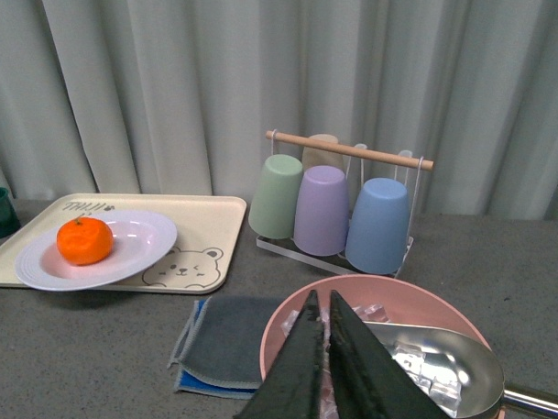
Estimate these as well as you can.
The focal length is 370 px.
Is it the case that point (533, 110) lies farther from the camera than point (23, 158)?
No
What's the distance from my viewpoint to point (461, 12) in cm? No need to be exact.
About 57 centimeters.
If you measured straight from point (181, 65) to point (23, 158) with a ruler, what would you get in cm? No need to be exact.
They're about 40 centimeters apart.
